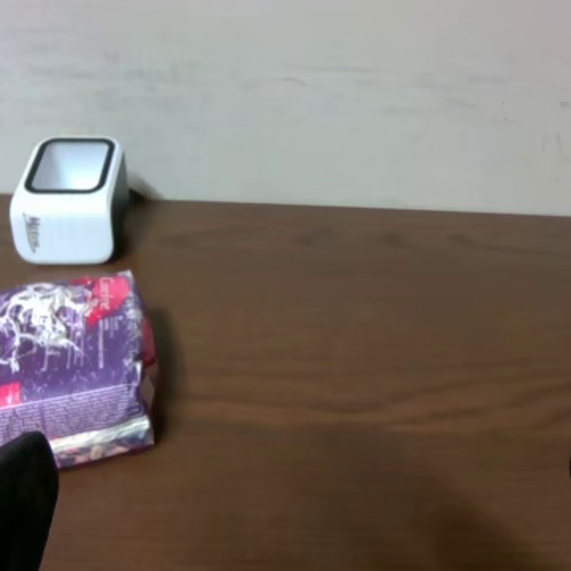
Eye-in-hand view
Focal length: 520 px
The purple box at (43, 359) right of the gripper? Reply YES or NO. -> NO
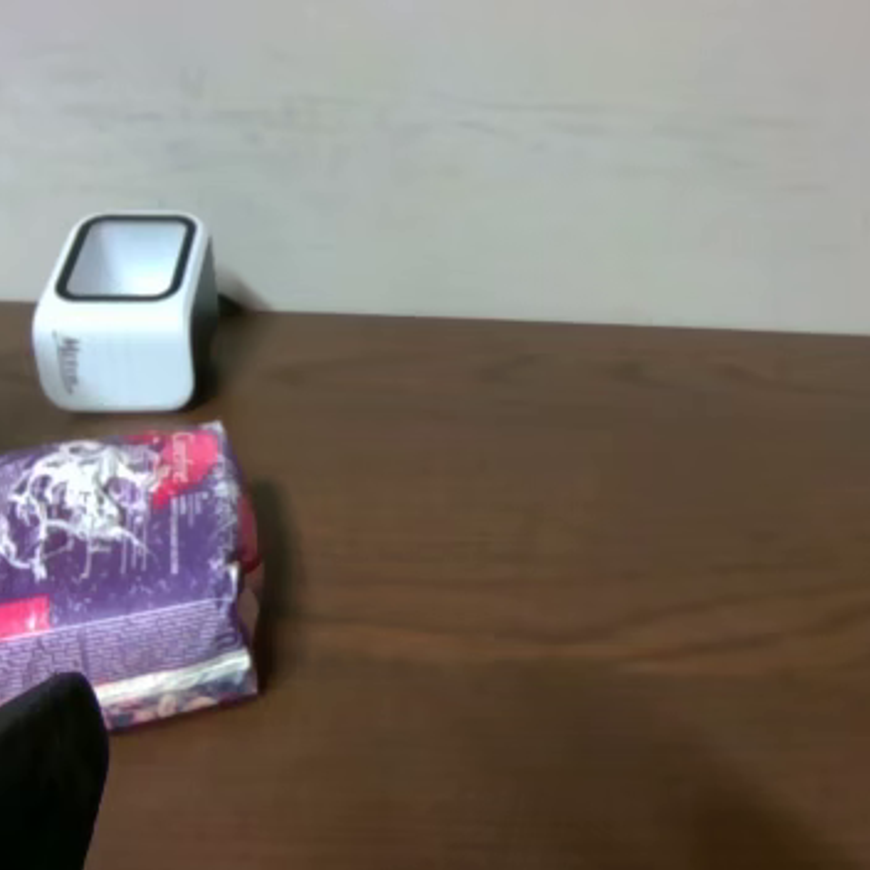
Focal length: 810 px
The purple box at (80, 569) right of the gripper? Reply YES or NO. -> NO
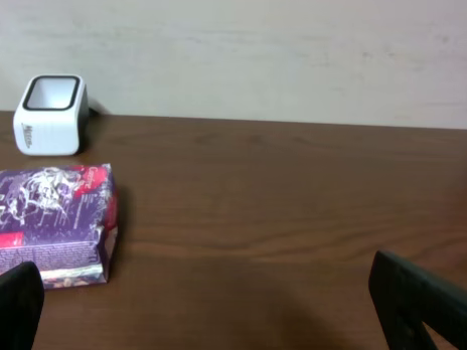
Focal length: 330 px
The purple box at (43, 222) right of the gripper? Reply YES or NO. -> NO
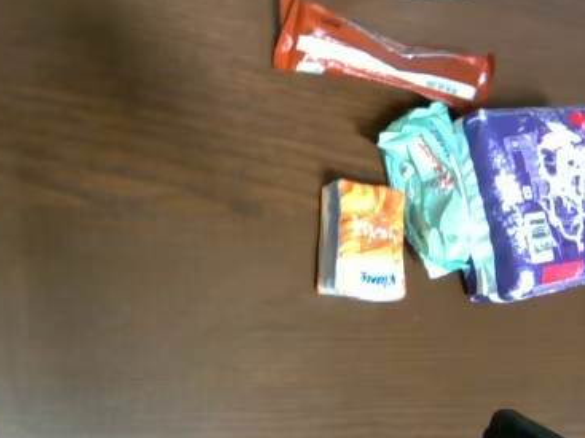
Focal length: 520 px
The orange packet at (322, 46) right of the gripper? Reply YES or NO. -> YES
